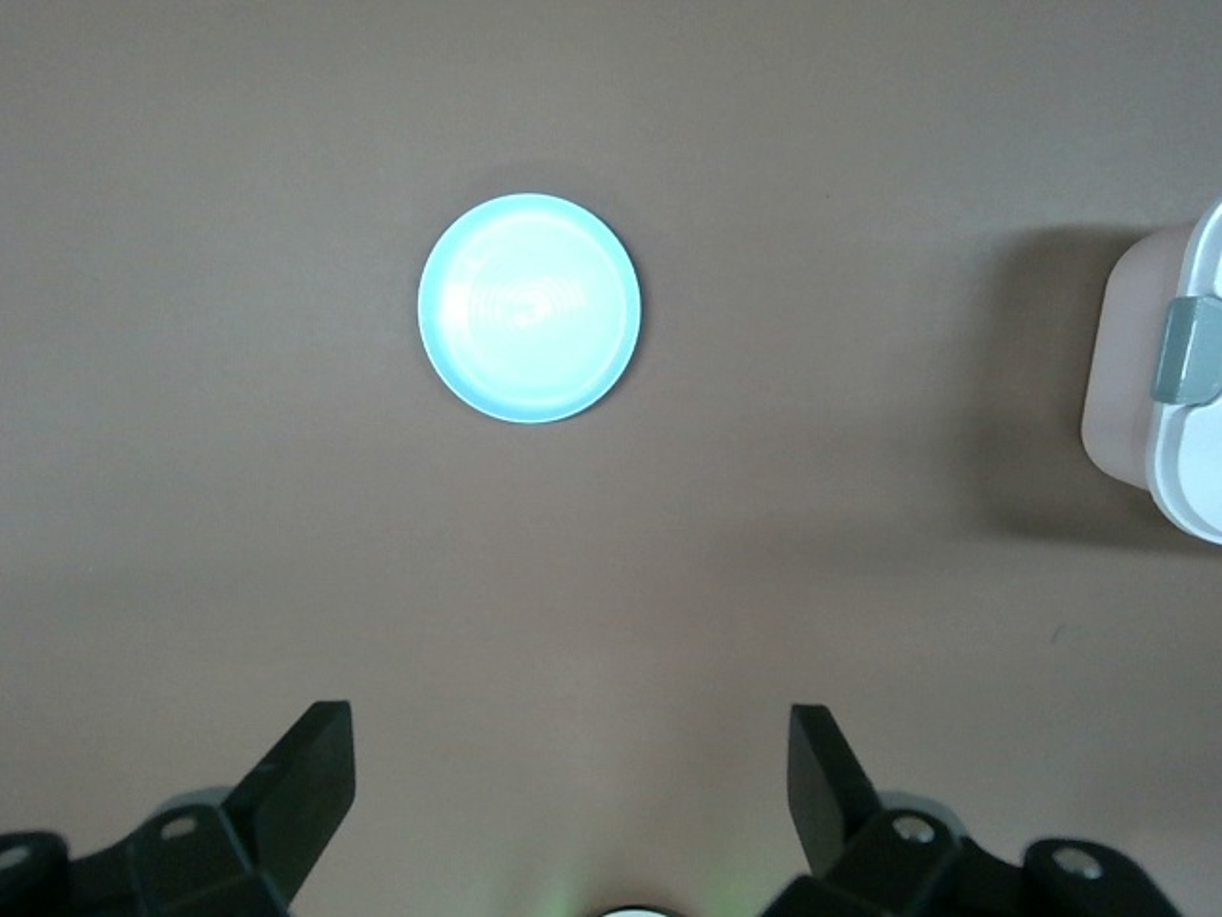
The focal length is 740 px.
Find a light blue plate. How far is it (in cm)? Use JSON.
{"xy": [529, 308], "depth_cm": 61.9}
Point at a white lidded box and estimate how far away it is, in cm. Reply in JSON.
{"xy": [1165, 384], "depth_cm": 45.5}
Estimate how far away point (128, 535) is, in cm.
68.5
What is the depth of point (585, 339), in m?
0.62
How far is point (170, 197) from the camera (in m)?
0.63
